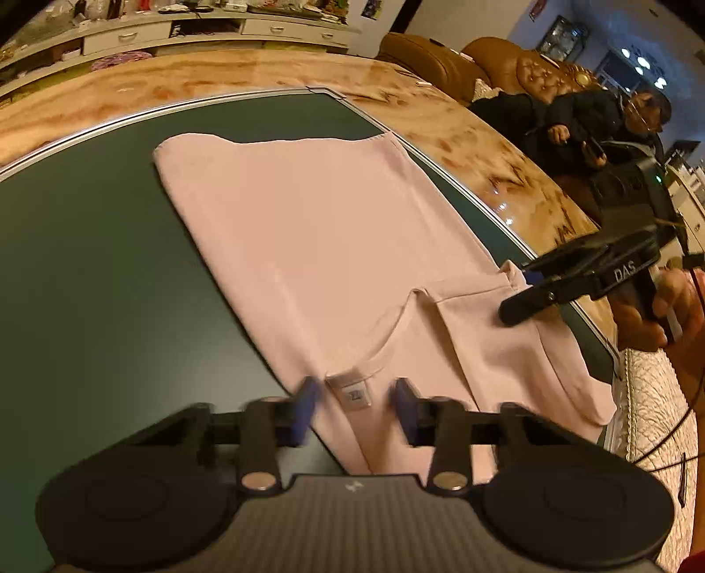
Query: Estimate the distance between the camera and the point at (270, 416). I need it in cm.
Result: 8.7
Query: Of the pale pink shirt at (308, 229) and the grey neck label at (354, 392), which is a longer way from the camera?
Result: pale pink shirt
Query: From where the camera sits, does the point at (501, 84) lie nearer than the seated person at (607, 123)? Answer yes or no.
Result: No
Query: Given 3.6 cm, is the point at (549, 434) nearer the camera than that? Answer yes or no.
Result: No
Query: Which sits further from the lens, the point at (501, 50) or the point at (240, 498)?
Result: point at (501, 50)
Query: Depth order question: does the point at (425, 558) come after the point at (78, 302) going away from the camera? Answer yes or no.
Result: No
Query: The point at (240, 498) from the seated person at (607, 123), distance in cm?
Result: 154.1
